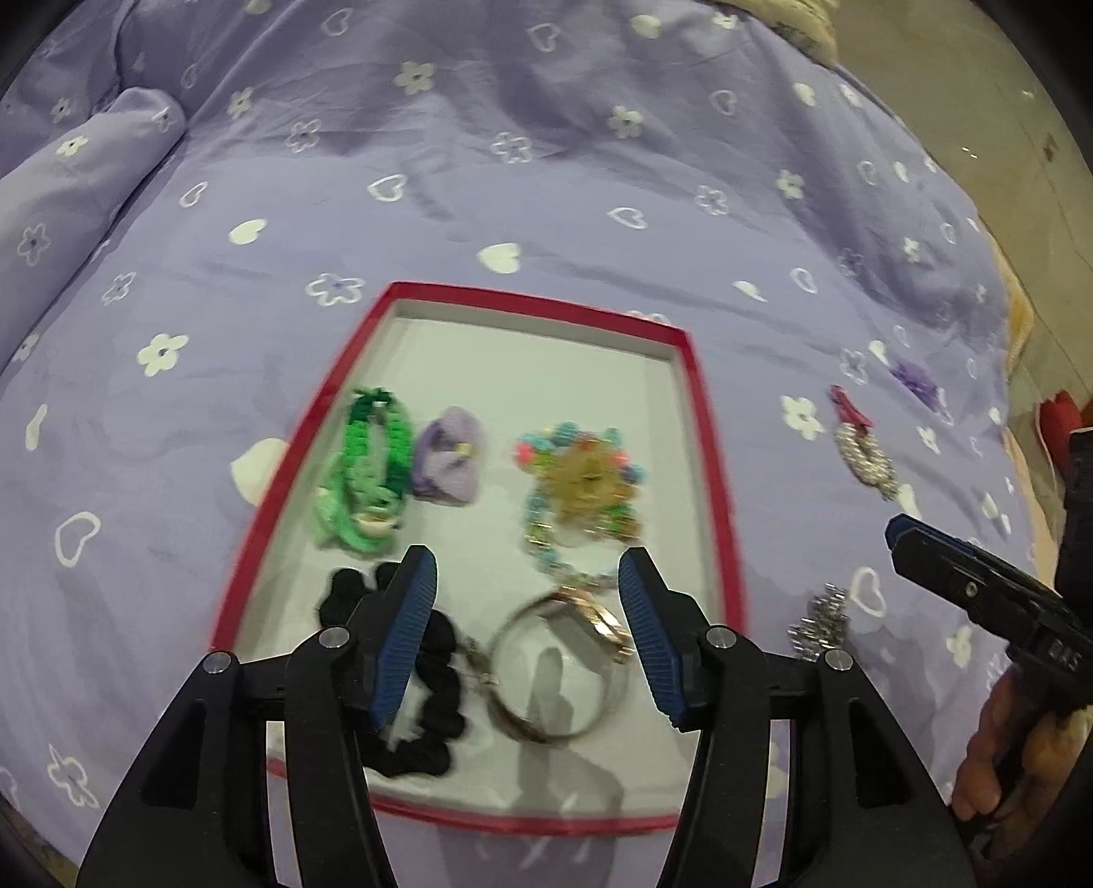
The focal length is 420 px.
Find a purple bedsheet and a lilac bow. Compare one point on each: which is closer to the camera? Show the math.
Purple bedsheet: at (666, 161), depth ≈ 39.5 cm
Lilac bow: at (445, 451), depth ≈ 20.4 cm
Depths: 20.4 < 39.5
Closer: lilac bow
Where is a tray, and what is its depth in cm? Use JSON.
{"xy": [525, 362], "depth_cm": 27.0}
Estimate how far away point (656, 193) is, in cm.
40.1
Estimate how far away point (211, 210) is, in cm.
29.1
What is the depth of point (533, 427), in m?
0.24
